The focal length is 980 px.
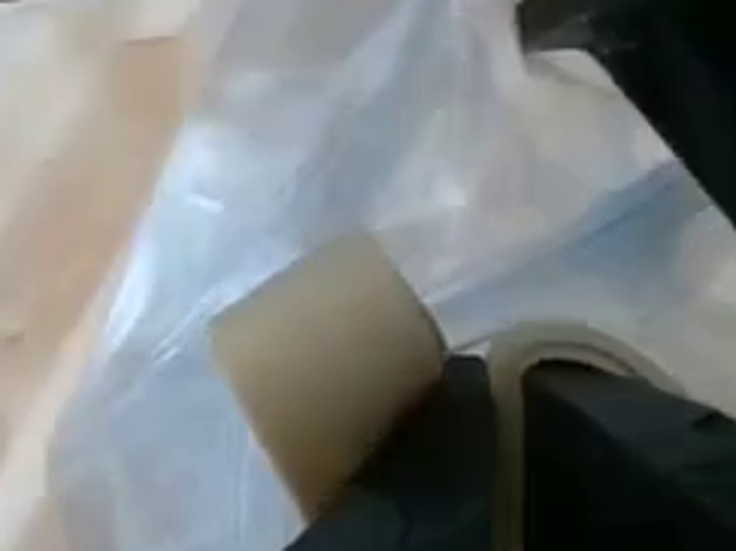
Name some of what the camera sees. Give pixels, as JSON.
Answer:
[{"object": "broad tan rubber band", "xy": [319, 355]}]

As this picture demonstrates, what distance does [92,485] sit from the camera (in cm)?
21.3

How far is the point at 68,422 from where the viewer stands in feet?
0.741

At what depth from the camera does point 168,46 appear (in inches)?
12.04

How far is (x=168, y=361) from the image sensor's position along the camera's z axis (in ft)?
0.739

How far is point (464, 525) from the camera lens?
0.220 feet

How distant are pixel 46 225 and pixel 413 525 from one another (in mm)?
230

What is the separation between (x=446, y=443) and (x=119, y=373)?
0.161 metres

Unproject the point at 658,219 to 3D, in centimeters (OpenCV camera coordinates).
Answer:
(5.9, -1.2, 19.8)

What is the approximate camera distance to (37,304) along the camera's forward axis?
0.836 feet

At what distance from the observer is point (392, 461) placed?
0.078m

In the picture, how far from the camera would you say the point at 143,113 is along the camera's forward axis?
0.952 feet

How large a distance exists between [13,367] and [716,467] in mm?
210

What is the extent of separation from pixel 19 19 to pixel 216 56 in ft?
0.356

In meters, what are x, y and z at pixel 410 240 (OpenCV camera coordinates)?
(0.010, -0.008, 0.220)
